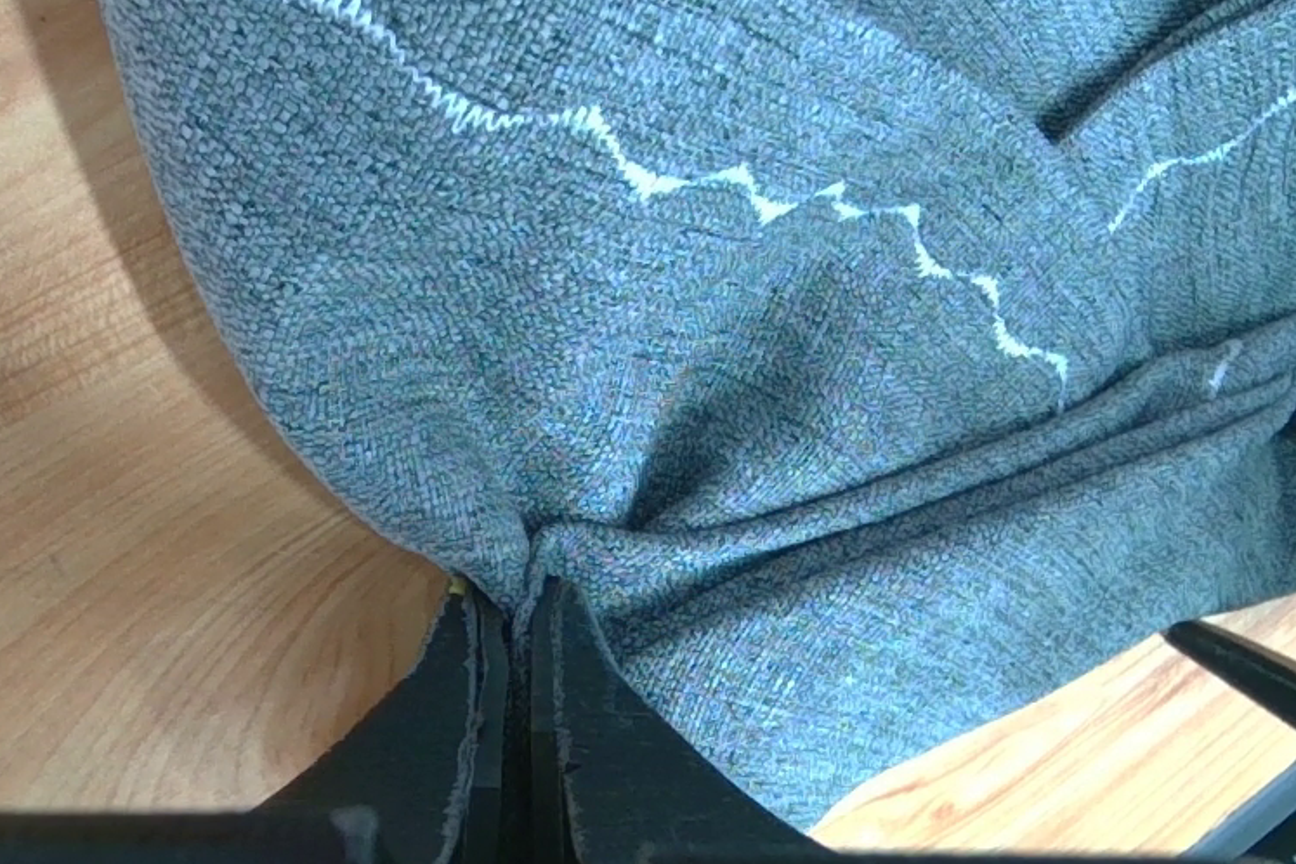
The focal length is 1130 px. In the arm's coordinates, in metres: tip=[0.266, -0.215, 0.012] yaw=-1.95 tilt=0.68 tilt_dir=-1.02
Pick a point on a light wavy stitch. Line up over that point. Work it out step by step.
Light wavy stitch: pixel (339, 6)
Where the gripper would land: (502, 590)
Error right in the picture ≈ -0.025 m
Error up in the picture ≈ 0.073 m
Picture right, in the arm's axes = (cos(yaw), sin(yaw)) = (cos(-1.95), sin(-1.95)) = (-0.370, -0.929)
Picture up, in the arm's axes = (-sin(yaw), cos(yaw)) = (0.929, -0.370)
Move = error right · picture right + error up · picture up = -0.025 · (-0.370, -0.929) + 0.073 · (0.929, -0.370) = (0.077, -0.004) m
Goal = tip + move = (0.266, -0.215) + (0.077, -0.004) = (0.343, -0.219) m
Length of the move = √(0.077² + (-0.004)²) = 0.077 m
Already lined up (within 0.02 m)? 0.077 ≥ 0.02, so no
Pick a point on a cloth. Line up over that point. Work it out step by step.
Cloth: pixel (800, 191)
Where the gripper would land: (502, 590)
Error right in the picture ≈ 0.037 m
Error up in the picture ≈ 0.053 m
Picture right, in the arm's axes = (cos(yaw), sin(yaw)) = (cos(-1.95), sin(-1.95)) = (-0.370, -0.929)
Picture up, in the arm's axes = (-sin(yaw), cos(yaw)) = (0.929, -0.370)
Move = error right · picture right + error up · picture up = 0.037 · (-0.370, -0.929) + 0.053 · (0.929, -0.370) = (0.036, -0.054) m
Goal = tip + move = (0.266, -0.215) + (0.036, -0.054) = (0.302, -0.269) m
Length of the move = √(0.036² + (-0.054)²) = 0.065 m
Already lined up (within 0.02 m)? 0.065 ≥ 0.02, so no
